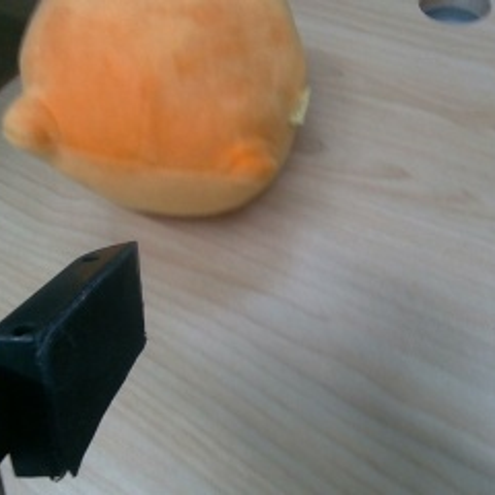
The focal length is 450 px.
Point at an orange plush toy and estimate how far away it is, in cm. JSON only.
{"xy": [157, 108], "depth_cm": 17.1}
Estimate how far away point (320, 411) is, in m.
0.18
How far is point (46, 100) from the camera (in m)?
0.17
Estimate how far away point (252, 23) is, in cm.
19.4
